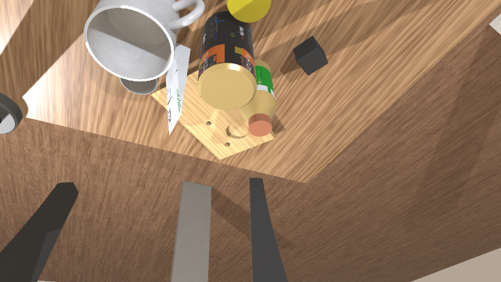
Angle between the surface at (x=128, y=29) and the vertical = 90°
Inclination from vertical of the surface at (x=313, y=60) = 90°
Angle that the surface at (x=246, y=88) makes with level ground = 0°
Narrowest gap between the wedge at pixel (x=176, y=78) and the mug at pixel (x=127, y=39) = 0.7 centimetres
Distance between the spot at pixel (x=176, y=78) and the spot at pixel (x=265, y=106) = 11.8 centimetres
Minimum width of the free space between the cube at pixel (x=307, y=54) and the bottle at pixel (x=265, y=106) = 4.3 centimetres
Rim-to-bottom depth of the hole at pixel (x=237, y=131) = 0.4 centimetres
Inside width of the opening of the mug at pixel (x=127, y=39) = 8.8 centimetres
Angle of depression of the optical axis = 41°
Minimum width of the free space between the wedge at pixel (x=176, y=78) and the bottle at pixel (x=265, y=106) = 7.7 centimetres
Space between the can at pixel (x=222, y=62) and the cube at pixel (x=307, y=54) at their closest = 6.3 centimetres
